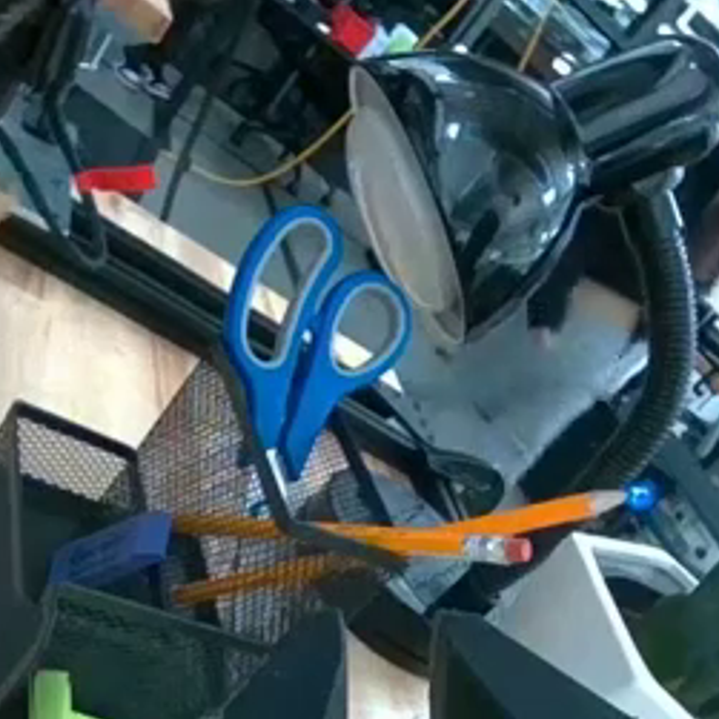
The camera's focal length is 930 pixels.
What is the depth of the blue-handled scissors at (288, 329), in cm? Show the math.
Actual size ~ 6.2 cm
Endpoints: (233, 282), (358, 387)
Size in pixels = sqrt((358 - 233)**2 + (387 - 282)**2) = 163 px
Distance = focal length * actual size / size in pixels = 930 * 6.2 / 163 = 35.4 cm
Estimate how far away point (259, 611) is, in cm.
31.6
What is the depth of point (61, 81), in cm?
47.9
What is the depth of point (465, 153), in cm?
37.8
